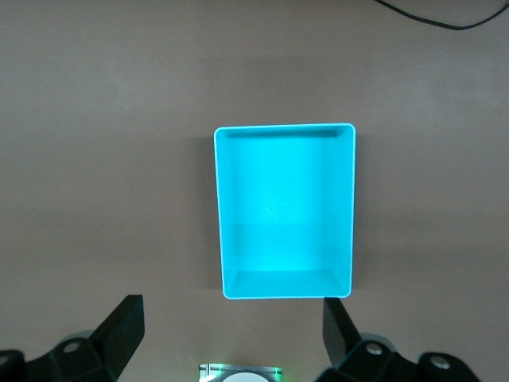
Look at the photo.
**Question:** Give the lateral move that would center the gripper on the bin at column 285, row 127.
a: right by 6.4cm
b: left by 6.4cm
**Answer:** a

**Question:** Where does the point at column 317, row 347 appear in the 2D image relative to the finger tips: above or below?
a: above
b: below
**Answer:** b

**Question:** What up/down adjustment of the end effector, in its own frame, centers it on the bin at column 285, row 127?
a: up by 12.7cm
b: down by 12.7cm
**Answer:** a

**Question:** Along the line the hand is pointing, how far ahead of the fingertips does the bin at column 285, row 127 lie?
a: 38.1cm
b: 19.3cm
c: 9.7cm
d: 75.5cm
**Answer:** a

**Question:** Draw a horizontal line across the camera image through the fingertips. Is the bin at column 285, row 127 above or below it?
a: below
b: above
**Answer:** b

